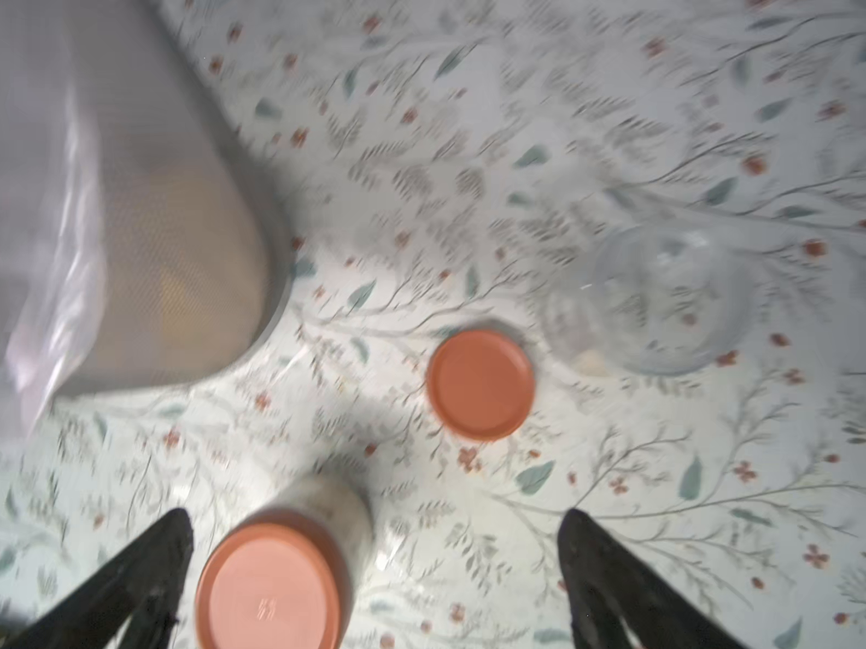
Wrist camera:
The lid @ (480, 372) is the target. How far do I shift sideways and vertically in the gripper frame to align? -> right: 0.077 m, then down: 0.073 m
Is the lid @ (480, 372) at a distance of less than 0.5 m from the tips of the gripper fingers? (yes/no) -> yes
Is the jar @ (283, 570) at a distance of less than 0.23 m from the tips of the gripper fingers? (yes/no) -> yes
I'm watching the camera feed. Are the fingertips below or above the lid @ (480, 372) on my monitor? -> below
